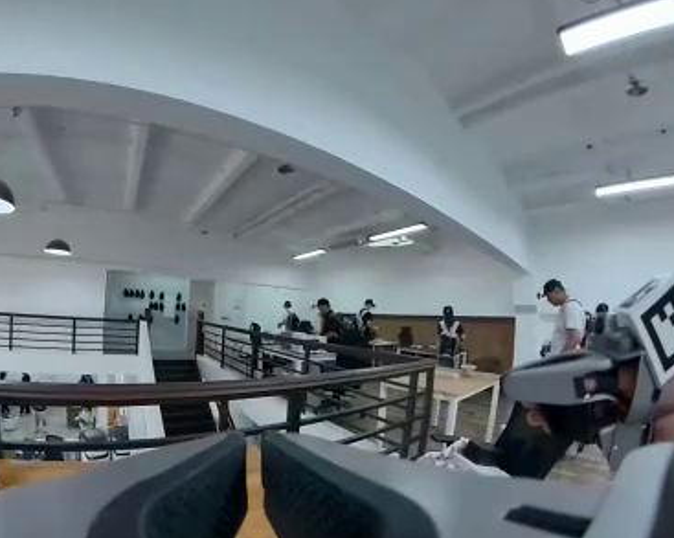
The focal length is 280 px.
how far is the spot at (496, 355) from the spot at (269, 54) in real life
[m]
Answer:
Around 5.88 meters, point to point.
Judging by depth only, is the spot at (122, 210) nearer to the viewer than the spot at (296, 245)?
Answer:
yes
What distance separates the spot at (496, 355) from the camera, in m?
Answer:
5.20 meters from the camera.
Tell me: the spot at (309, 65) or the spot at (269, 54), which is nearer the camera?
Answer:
The spot at (269, 54) is closest.
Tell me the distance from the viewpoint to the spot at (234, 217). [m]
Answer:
It's 6.00 meters away.
